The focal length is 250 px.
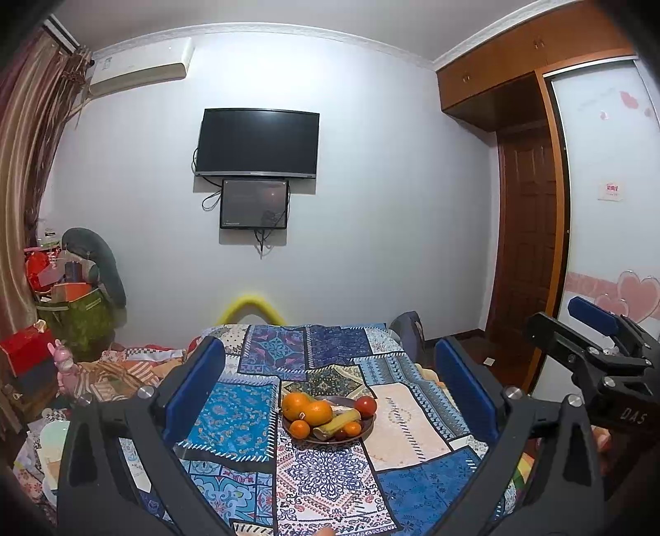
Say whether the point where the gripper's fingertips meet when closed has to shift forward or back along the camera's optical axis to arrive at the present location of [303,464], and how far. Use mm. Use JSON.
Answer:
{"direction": "forward", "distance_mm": 218}

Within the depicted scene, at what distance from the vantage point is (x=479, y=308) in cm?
213.6

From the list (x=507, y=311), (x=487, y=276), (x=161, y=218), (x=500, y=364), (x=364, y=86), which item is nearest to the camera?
(x=161, y=218)

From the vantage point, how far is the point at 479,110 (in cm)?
151.6

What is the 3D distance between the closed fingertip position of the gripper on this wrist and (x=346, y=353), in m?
0.69

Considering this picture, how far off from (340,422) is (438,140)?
80.17 inches

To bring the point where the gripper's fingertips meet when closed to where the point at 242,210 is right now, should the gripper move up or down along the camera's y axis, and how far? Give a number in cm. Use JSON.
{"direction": "up", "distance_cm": 35.3}

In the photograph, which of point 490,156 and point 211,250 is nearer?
point 211,250

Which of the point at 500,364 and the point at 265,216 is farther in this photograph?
the point at 500,364

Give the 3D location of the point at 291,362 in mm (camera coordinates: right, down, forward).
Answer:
(-121, 292, 724)

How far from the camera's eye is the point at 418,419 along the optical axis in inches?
18.55

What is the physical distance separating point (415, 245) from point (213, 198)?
1.41 meters

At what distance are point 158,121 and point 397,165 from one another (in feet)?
5.54

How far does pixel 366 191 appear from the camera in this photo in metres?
1.62

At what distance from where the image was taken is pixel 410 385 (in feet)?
1.95

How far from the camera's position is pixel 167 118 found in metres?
1.18

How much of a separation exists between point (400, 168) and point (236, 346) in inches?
61.41

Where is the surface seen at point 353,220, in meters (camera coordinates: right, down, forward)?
(0.143, -0.298, 1.628)

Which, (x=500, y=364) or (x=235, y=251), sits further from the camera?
(x=500, y=364)

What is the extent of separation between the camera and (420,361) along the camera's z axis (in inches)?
62.05

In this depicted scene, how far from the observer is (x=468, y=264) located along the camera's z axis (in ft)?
6.54

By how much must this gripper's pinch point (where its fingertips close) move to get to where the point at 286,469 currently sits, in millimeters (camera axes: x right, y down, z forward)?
(-78, 318, 201)

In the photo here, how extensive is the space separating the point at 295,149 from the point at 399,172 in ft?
2.45

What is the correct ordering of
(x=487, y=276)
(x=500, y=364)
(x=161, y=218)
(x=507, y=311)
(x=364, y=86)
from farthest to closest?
(x=487, y=276) > (x=507, y=311) > (x=500, y=364) > (x=364, y=86) > (x=161, y=218)

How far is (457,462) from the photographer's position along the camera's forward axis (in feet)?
1.06

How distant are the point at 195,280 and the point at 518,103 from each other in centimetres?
257.1

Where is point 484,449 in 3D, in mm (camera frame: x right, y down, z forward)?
(308, 369, 340)
